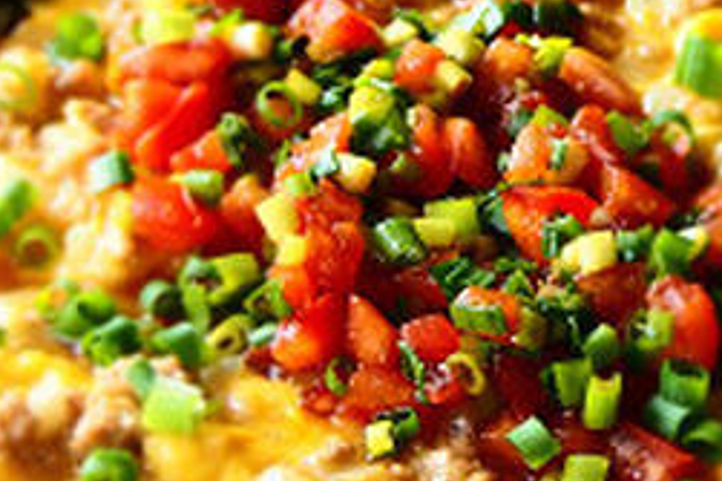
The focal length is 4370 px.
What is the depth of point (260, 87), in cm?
65.1
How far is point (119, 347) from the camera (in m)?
0.689
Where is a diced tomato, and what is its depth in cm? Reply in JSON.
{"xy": [174, 61], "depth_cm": 66.6}
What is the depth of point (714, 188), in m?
0.701
